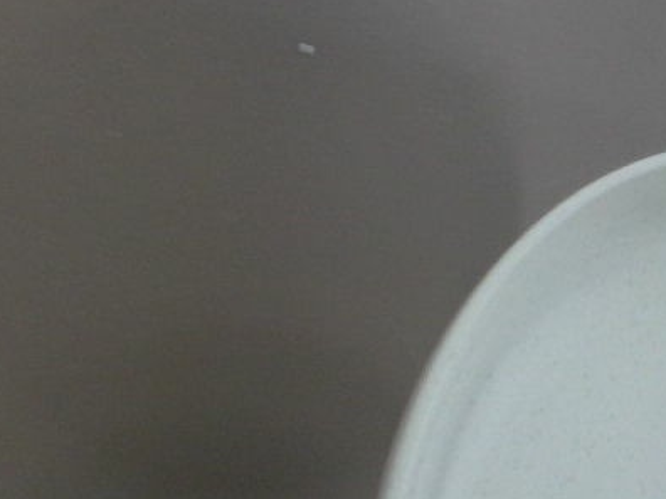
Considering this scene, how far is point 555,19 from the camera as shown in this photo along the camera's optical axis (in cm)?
31.6

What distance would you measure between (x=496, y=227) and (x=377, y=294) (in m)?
0.057

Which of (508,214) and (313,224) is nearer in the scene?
(313,224)

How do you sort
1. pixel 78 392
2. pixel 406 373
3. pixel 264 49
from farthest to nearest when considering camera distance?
pixel 406 373 > pixel 264 49 > pixel 78 392

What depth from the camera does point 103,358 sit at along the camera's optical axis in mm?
247

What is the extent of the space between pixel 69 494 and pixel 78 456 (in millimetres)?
12

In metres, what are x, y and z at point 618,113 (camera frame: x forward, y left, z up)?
(0.327, -0.119, 0.057)

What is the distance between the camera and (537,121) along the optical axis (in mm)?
313

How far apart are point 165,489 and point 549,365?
13.7 centimetres

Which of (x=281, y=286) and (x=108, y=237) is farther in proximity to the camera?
(x=281, y=286)

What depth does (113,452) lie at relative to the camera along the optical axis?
0.251m

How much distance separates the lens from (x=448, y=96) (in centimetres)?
29.8

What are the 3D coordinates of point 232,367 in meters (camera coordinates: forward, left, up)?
(0.266, 0.034, -0.040)

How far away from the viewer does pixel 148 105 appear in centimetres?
25.4

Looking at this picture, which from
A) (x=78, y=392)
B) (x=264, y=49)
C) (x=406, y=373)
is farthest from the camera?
(x=406, y=373)

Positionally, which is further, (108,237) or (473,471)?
(108,237)

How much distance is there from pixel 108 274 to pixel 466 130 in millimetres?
144

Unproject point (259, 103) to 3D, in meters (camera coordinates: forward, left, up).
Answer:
(0.269, 0.025, 0.051)

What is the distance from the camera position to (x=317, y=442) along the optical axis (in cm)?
27.9

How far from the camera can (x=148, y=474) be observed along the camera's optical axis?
0.256 metres

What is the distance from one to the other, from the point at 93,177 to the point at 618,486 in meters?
0.174

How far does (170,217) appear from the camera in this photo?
0.257 m
